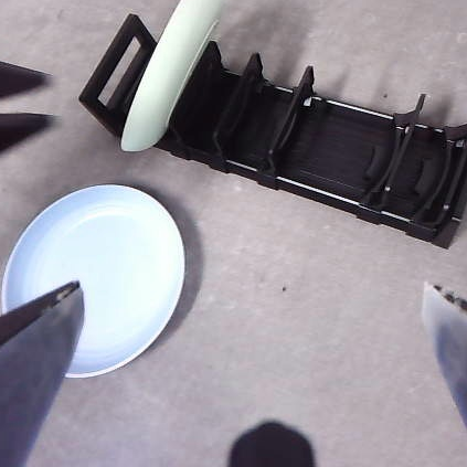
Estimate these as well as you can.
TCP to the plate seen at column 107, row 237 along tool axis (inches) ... 15.0
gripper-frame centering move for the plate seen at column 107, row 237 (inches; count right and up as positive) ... (-6.8, -6.5)
